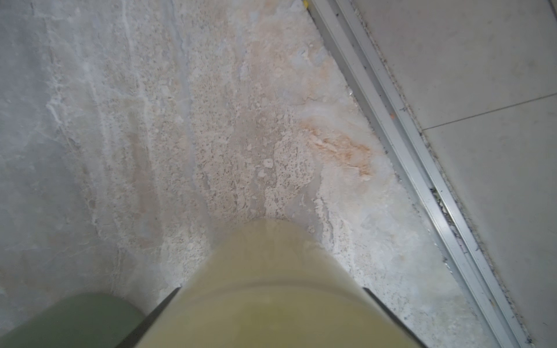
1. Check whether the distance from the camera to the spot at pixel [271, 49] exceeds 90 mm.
Yep
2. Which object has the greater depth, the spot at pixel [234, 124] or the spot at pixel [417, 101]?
spot at pixel [417, 101]
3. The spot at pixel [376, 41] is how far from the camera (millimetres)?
170
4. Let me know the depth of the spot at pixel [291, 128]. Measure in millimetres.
130
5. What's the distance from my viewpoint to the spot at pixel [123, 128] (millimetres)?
122
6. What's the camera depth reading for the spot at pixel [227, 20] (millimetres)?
125
